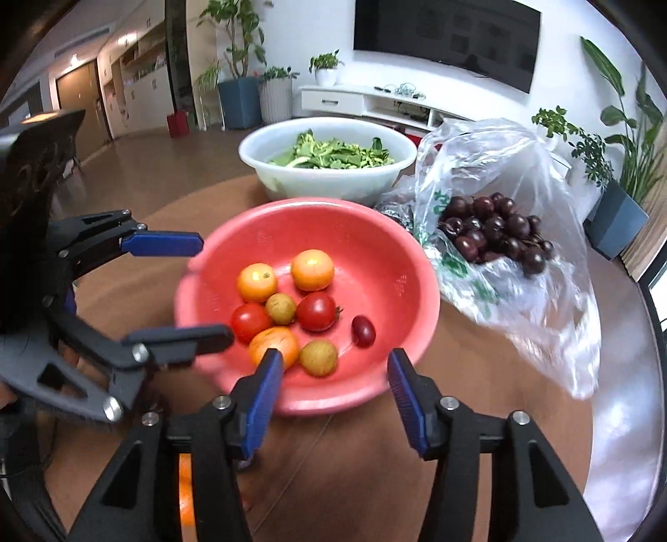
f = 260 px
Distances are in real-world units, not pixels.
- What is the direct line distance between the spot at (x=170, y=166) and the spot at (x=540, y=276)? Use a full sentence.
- The spot at (x=170, y=166) and the spot at (x=540, y=276) sit about 2286 mm from each other.
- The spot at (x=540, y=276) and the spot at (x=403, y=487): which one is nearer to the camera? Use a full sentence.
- Between the spot at (x=540, y=276) and the spot at (x=403, y=487), the one that comes first in depth is the spot at (x=403, y=487).
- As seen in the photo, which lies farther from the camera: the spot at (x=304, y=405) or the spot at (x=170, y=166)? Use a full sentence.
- When the spot at (x=304, y=405) and the spot at (x=170, y=166) are compared by camera distance, the farther is the spot at (x=170, y=166).
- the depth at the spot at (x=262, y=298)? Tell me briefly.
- The spot at (x=262, y=298) is at a depth of 210 mm.
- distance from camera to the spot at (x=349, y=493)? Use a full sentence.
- The spot at (x=349, y=493) lies at roughly 135 mm from the camera.
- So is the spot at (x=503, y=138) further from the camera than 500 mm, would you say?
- Nope
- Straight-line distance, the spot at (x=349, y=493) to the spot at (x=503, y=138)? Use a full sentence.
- The segment joining the spot at (x=349, y=493) and the spot at (x=503, y=138) has a length of 355 mm.
